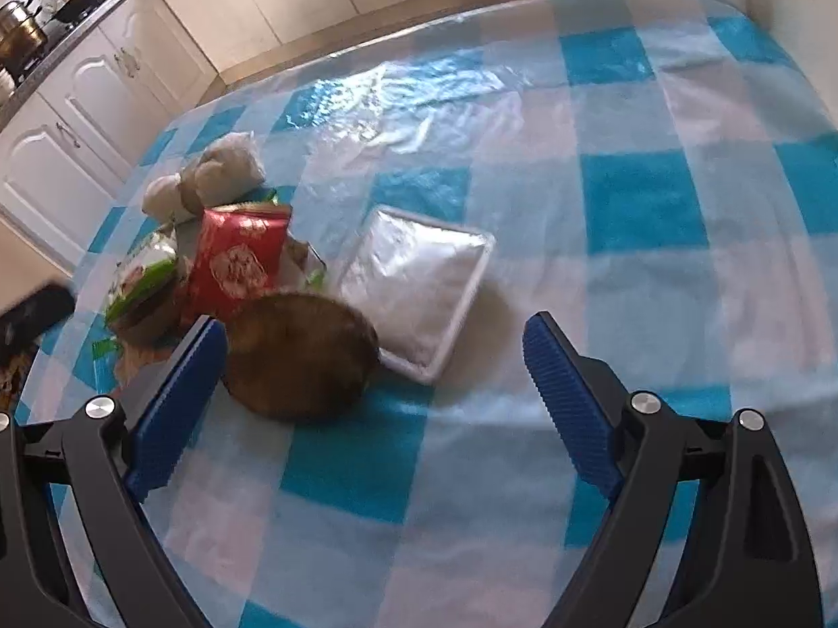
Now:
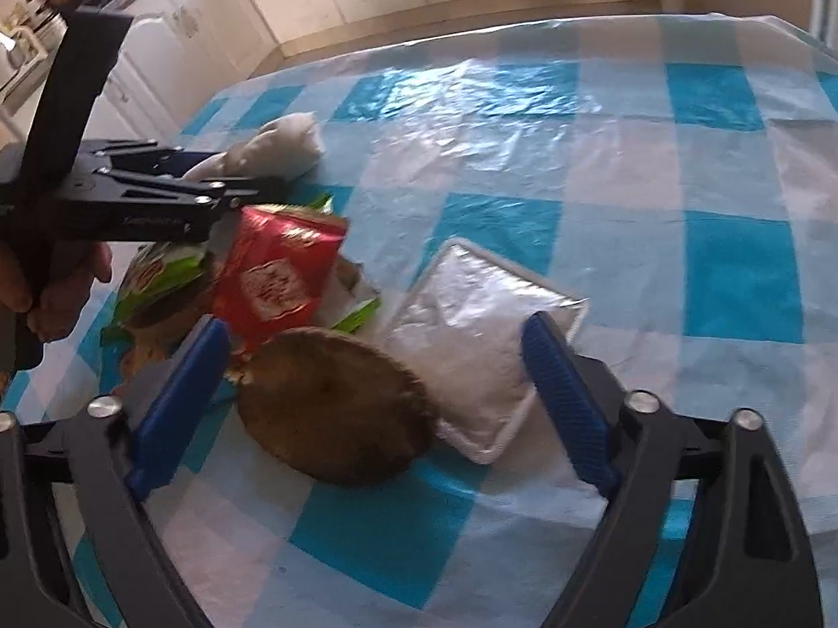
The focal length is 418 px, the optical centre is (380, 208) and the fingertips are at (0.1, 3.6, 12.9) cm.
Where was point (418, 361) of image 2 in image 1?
[361, 307]
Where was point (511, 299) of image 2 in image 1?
[431, 246]
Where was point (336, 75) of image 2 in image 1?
[272, 93]
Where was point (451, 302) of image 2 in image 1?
[382, 257]
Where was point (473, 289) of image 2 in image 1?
[400, 243]
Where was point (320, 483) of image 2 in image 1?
[297, 427]
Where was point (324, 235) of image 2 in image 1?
[273, 222]
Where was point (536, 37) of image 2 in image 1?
[443, 33]
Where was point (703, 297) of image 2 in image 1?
[603, 222]
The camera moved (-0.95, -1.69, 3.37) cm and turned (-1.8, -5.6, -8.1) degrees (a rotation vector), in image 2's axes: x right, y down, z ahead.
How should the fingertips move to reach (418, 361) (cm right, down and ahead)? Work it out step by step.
Same point in image 1: (361, 307)
Lens distortion: too large to triangulate
Depth by eye ≈ 13.9 cm
Right of the camera ≈ 1.4 cm
Down from the camera ≈ 5.4 cm
Offset = (right, down, depth) - fingertips = (1.4, 5.4, 13.9) - (0.1, 3.6, 12.9) = (1.3, 1.8, 1.0) cm
Would closing now pinch that exact spot? no
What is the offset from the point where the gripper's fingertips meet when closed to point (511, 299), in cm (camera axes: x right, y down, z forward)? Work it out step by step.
Same point in image 1: (431, 246)
Lens distortion: small
Without the rotation = (431, 246) rotated by (1.8, 5.6, 8.1) degrees = (468, 243)
Disparity in y = 243 - 299 = -56 px
Pixels from centre = 243 - 208 = 35 px
Depth = (focal length * move down - pixels from centre * move ahead) / disparity = (418 * (-1.69) - 35 * 3.37) / (-56) = (-706.42 - 117.95) / (-56) = -824.37 / (-56) = 14.7 cm
Right of the camera ≈ 4.9 cm
Down from the camera ≈ 3.4 cm
Offset = (right, down, depth) - fingertips = (4.9, 3.4, 14.7) - (0.1, 3.6, 12.9) = (4.8, -0.2, 1.8) cm
Would closing now pinch that exact spot? no
